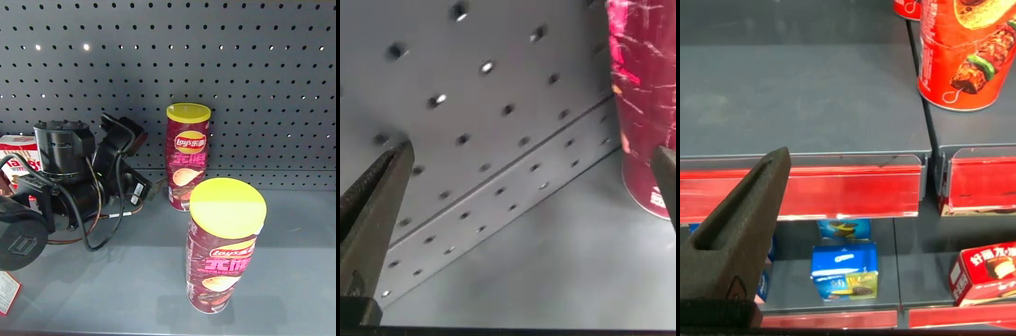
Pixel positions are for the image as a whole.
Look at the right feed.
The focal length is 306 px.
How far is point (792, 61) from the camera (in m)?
0.266
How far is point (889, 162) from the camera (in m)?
0.202
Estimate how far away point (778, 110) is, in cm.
22.9
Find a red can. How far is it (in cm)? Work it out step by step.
Pixel: (969, 47)
Opposite edges: (921, 55), (1015, 55)
Span in the image = 1015 - 921 = 94 px
Actual span ≈ 6.4 cm
Distance = focal length · actual span / span in the image = 306 · 6.4 / 94 = 20.8 cm
